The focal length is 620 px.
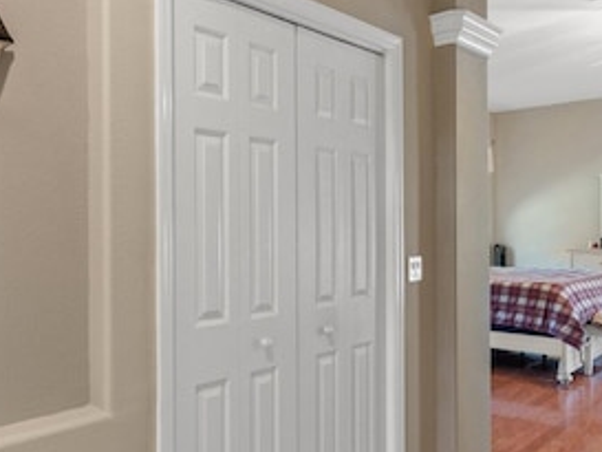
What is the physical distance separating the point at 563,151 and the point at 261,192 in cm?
757

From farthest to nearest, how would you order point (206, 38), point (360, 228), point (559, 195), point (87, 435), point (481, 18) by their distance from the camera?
point (559, 195)
point (481, 18)
point (360, 228)
point (206, 38)
point (87, 435)

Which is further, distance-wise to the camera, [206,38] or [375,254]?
[375,254]

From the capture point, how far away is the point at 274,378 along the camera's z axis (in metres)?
2.17

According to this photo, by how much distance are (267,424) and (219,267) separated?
598 millimetres

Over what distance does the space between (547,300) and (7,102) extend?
4.73 m

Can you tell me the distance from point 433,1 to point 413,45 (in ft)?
0.99

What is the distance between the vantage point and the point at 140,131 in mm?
1679

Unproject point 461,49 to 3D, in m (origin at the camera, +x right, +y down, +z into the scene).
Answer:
(0.72, -0.81, 3.03)

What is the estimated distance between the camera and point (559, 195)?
28.9 ft

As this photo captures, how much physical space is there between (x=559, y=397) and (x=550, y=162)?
473cm

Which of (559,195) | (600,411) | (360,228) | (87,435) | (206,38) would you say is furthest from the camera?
(559,195)

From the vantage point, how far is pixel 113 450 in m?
1.60

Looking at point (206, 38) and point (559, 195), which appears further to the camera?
point (559, 195)

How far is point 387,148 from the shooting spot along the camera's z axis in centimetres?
272

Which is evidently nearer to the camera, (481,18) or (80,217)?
(80,217)

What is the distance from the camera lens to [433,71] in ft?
9.93

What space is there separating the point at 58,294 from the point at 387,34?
1.79 metres

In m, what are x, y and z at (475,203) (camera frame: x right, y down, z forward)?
(0.81, -0.10, 3.15)

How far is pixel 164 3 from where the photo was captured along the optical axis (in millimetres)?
1732

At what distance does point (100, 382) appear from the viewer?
5.25 feet

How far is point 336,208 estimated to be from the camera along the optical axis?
8.09 feet

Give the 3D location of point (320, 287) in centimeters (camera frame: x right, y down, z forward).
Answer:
(6, 24, 238)
